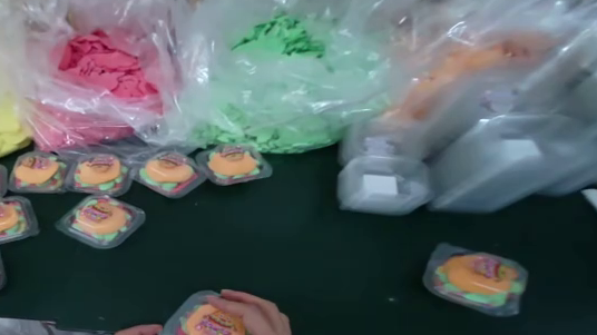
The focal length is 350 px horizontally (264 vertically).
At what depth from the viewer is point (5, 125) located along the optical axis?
43.6cm

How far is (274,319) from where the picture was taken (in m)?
0.31

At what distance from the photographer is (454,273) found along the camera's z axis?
0.45 m

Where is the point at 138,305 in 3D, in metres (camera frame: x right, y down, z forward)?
(-0.153, 0.191, 0.325)

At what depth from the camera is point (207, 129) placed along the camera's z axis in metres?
0.54

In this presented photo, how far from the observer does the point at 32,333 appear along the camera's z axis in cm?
51.0

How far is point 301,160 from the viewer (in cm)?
59.8

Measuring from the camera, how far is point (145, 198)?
0.45 meters

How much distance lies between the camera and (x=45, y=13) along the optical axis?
0.47 meters

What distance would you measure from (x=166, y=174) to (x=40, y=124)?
0.707ft

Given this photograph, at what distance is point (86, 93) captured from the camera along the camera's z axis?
399mm

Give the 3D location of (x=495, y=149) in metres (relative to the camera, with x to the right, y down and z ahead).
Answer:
(0.180, -0.012, 0.496)

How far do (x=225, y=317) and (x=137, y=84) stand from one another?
0.45 meters

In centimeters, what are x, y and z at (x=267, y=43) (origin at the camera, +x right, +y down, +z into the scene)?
(-5.9, -25.0, 67.3)
